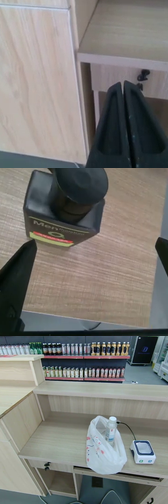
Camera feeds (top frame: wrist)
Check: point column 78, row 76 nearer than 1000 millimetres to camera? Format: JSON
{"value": true}
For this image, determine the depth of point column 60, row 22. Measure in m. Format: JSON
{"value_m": 0.528}
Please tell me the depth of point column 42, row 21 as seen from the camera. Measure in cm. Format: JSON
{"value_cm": 53.5}
